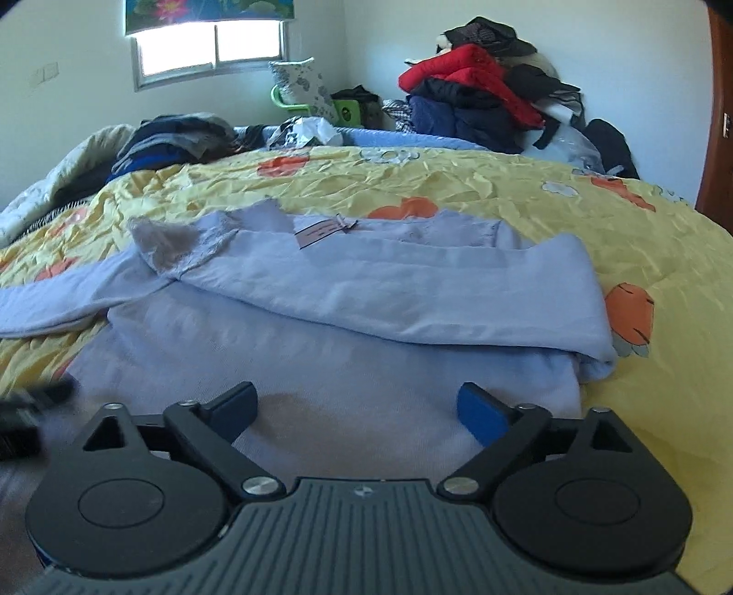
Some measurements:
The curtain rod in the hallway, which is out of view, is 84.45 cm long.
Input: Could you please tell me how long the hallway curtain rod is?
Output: The hallway curtain rod is 84.45 cm long.
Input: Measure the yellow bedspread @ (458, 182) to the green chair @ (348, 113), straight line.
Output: 1996 mm.
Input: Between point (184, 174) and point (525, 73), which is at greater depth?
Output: Point (525, 73).
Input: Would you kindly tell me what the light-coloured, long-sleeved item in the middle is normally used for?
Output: Wearing as clothing
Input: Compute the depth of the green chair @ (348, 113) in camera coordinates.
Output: 2043 mm.
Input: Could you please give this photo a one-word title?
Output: Laundry
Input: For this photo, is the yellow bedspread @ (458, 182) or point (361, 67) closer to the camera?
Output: The yellow bedspread @ (458, 182).
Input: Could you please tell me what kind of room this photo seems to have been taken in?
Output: A bedroom
